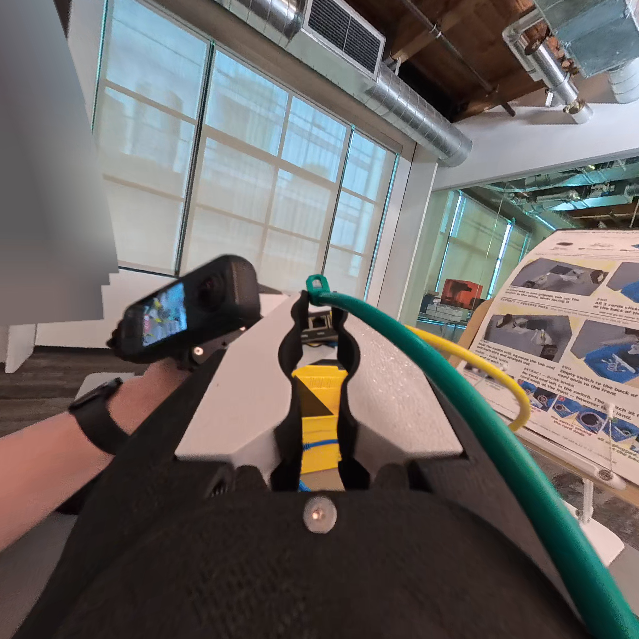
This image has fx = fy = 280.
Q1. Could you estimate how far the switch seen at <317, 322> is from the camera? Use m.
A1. Approximately 0.26 m.

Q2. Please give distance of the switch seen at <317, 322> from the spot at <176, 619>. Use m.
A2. Approximately 0.23 m.

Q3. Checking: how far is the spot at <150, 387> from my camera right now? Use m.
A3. Approximately 0.23 m.

